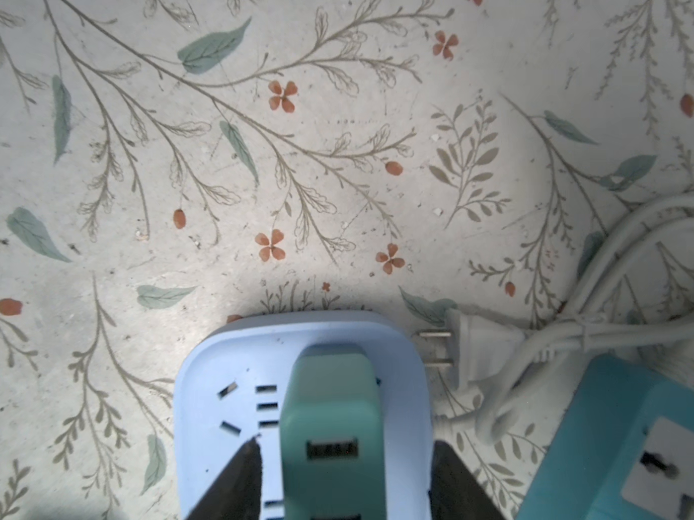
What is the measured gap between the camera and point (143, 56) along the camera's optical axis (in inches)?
5.92

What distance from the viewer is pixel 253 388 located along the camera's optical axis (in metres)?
0.126

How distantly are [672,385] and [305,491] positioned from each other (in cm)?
14.6

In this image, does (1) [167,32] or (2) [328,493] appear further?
(1) [167,32]

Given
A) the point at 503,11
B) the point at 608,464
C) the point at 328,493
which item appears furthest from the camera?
the point at 503,11

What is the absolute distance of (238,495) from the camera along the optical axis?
2.79 inches

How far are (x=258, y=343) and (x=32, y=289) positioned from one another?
0.113m

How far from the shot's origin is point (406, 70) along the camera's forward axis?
154 millimetres

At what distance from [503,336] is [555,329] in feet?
0.077

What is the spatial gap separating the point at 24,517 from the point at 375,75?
0.250 metres

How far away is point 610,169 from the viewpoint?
15.8 cm

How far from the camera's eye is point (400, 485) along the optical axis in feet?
0.424

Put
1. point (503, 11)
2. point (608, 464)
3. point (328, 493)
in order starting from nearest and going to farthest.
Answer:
point (328, 493) → point (608, 464) → point (503, 11)

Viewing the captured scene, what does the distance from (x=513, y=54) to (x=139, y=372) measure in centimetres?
21.8

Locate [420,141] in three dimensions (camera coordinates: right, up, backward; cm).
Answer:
(3.4, 5.1, -15.5)

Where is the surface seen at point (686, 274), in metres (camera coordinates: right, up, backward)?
(0.162, -0.007, -0.161)

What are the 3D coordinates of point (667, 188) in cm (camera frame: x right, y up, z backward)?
(15.1, 3.1, -15.9)

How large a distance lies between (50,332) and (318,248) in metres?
0.126

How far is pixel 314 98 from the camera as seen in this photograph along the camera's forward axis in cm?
15.3

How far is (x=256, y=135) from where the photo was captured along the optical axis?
0.153 meters

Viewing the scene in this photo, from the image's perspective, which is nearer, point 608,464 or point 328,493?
point 328,493

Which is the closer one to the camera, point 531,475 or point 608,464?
point 608,464

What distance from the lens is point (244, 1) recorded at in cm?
15.1
